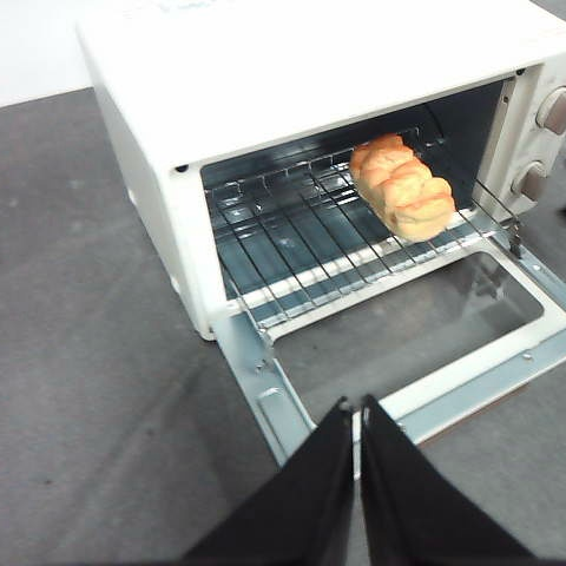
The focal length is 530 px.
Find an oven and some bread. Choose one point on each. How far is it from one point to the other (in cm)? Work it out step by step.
Oven: at (324, 71), depth ≈ 36.6 cm
Bread: at (402, 186), depth ≈ 42.5 cm
Offset across the image ≈ 8.9 cm
Depth offset = 42.5 − 36.6 = 5.9 cm
Total distance = √(offset across the image² + depth offset²) = √(8.9² + 5.9²) = 10.7 cm
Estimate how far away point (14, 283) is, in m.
0.487
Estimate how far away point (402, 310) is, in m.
0.495
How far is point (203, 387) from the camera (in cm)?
43.1
